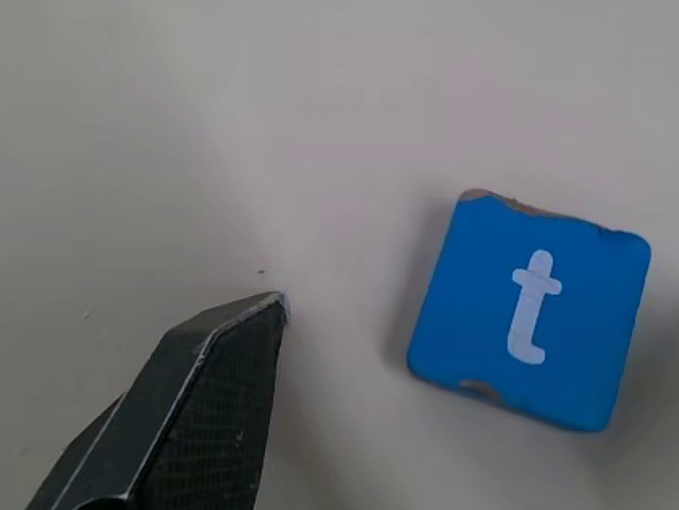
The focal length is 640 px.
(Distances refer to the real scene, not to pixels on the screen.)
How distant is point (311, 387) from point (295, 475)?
0.044 ft

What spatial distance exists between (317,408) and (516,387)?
0.03 metres

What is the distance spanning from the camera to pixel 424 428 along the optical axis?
0.321 ft

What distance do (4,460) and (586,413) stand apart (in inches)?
3.40

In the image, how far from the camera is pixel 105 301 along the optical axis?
10.6 centimetres

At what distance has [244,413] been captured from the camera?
83mm

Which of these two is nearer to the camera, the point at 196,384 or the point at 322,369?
the point at 196,384

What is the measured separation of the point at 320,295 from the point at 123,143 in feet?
0.14

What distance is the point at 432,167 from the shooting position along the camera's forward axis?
111 millimetres

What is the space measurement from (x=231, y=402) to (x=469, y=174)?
0.187ft

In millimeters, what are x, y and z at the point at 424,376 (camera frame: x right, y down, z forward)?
(13, 18, 95)

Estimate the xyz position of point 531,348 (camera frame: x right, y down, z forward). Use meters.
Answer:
(0.029, 0.014, 0.094)

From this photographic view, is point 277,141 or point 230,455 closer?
point 230,455

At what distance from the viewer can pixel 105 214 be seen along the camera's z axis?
11.0 centimetres

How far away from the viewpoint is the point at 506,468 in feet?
0.31

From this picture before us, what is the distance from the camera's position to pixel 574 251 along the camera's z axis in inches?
3.82

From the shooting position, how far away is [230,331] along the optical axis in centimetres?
8.1

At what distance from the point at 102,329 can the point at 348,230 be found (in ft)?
0.14

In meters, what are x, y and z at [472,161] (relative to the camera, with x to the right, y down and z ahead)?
(0.023, -0.016, 0.110)

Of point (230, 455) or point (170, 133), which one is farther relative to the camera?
point (170, 133)

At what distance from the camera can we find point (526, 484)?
95 millimetres
